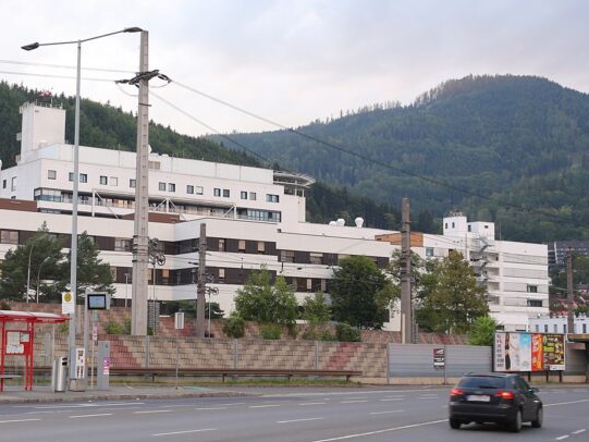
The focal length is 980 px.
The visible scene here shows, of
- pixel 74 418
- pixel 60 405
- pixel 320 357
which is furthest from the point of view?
pixel 320 357

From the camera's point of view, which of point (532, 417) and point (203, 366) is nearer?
point (532, 417)

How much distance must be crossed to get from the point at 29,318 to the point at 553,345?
45.3 meters

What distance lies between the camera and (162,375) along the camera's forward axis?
43.3 metres

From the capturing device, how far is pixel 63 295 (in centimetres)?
3248

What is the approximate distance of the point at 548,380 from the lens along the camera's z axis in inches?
2722

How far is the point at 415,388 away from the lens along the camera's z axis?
52.6 meters

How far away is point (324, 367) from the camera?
52.4 metres

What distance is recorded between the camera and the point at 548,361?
67.3m

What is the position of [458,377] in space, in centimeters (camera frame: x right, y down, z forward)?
(992, 945, 5970)

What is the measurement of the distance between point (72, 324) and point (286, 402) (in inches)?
310

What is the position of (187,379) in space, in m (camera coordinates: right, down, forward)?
(-4.90, 7.28, 44.75)

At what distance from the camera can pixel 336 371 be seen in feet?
171

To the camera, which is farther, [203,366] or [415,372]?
[415,372]

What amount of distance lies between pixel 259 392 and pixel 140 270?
711 centimetres

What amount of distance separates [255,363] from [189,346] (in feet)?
14.8

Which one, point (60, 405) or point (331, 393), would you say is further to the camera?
point (331, 393)

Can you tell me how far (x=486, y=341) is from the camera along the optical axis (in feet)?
229

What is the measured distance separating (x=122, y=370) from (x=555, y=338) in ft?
120

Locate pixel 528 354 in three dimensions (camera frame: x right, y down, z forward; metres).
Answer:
(15.62, 8.91, 66.21)

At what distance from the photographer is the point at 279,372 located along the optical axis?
49157mm

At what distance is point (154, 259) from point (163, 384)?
117ft

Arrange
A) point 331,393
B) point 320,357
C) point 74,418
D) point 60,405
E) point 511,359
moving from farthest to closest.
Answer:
point 511,359
point 320,357
point 331,393
point 60,405
point 74,418
